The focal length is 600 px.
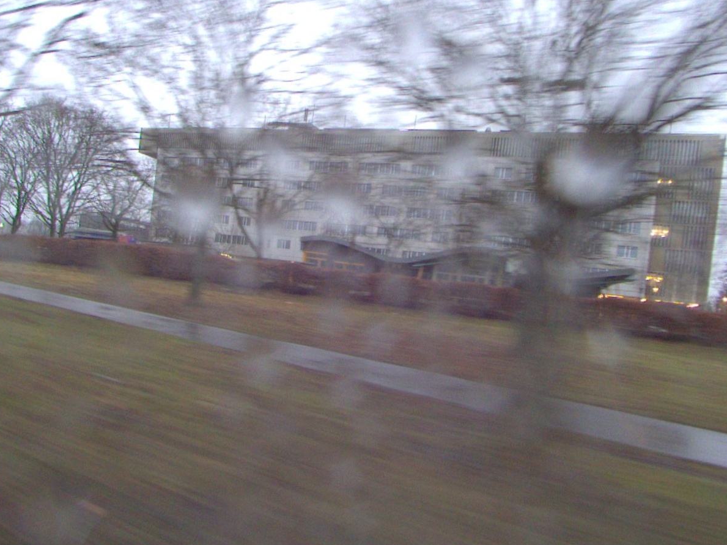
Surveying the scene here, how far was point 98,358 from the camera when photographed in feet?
25.2

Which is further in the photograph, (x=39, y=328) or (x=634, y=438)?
(x=39, y=328)

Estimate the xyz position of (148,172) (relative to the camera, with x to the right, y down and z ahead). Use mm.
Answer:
(-6134, -2741, 17198)

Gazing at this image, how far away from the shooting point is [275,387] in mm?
7381

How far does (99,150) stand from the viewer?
2182 centimetres

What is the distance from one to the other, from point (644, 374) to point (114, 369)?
44.8 feet

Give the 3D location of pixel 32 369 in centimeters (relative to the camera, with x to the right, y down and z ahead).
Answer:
(-370, 104, 662)

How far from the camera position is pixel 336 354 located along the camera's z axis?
461 inches

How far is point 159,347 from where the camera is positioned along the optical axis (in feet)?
31.0

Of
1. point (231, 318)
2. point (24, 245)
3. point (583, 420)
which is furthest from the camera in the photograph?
point (24, 245)

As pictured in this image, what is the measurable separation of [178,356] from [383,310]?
1024 inches

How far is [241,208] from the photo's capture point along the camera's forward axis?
21.5 m

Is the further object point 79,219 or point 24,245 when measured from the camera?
point 79,219

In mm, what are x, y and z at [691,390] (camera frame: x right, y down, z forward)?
(7462, 2599, 13854)

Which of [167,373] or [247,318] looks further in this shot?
[247,318]

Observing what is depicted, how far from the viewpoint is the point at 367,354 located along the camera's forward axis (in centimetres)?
1251

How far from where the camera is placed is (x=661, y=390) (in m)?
12.5

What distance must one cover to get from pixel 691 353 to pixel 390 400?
1026 inches

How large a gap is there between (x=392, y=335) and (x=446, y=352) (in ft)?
12.6

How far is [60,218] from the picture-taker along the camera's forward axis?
5158 centimetres

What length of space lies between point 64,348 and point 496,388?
6.51m

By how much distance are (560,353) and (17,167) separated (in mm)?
16643

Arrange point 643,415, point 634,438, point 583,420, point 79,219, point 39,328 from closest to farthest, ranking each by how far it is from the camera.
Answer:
point 634,438
point 583,420
point 643,415
point 39,328
point 79,219
